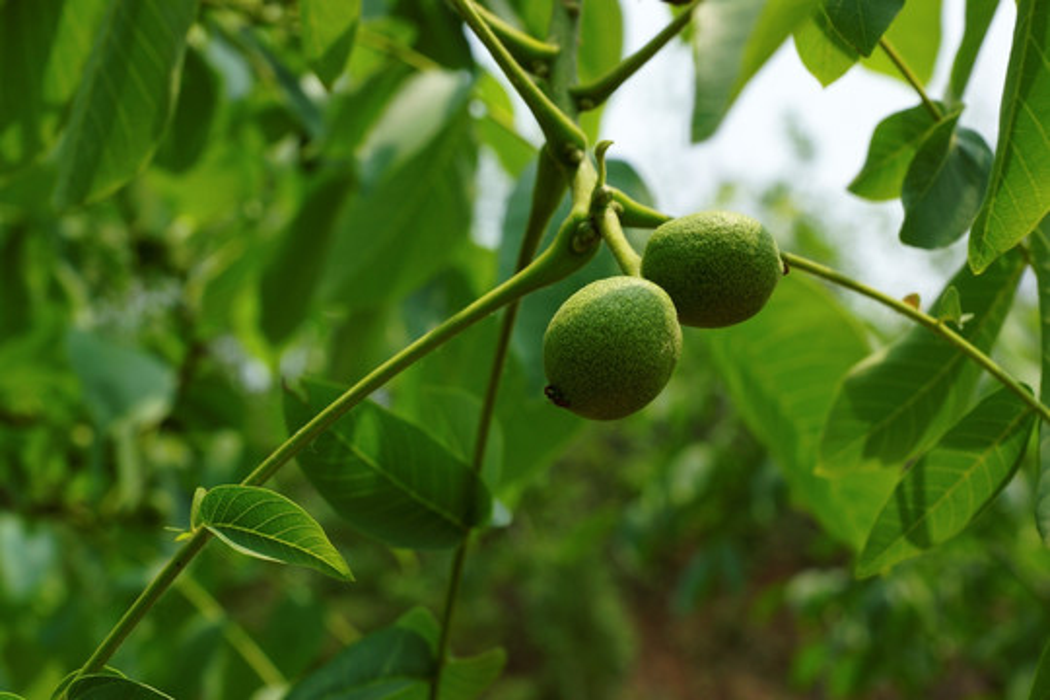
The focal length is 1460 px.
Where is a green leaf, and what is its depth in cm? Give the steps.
Pixel: (800, 395)
Edges: (770, 298), (850, 545)
Apparent size = sqrt((850 - 770)^2 + (545 - 298)^2) = 260 px
True size: about 11.0 cm
Distance = focal length * true size / apparent size = 1460 * 11.0 / 260 = 61.8 cm
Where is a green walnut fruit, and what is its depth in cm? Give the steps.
Pixel: (611, 349)
Edges: (562, 405), (662, 290)
Apparent size = sqrt((662 - 562)^2 + (405 - 290)^2) = 152 px
True size: about 4.3 cm
Distance = focal length * true size / apparent size = 1460 * 4.3 / 152 = 41.3 cm
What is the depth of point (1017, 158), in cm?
44.2
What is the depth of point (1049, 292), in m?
0.519
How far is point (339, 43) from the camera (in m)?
0.540
